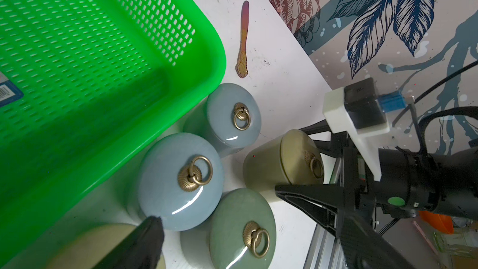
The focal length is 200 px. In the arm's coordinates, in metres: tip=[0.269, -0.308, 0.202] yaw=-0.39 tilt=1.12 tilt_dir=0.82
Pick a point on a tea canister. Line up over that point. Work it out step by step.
Tea canister: pixel (264, 168)
Where the gripper would land: (179, 230)
Error right in the image ≈ 0.101 m
Error up in the image ≈ 0.067 m
Image right, in the arm's axes = (cos(yaw), sin(yaw)) = (cos(-0.39), sin(-0.39)) = (0.925, -0.380)
Image up, in the arm's axes = (-sin(yaw), cos(yaw)) = (0.380, 0.925)
Move = error right × image right + error up × image up = 0.101 × (0.925, -0.380) + 0.067 × (0.380, 0.925) = (0.119, 0.024) m
Goal = tip + move = (0.269, -0.308) + (0.119, 0.024) = (0.388, -0.284) m
Distance to move = √(0.119² + 0.024²) = 0.121 m
Already lined up (within 0.02 m)? 0.121 ≥ 0.02, so no
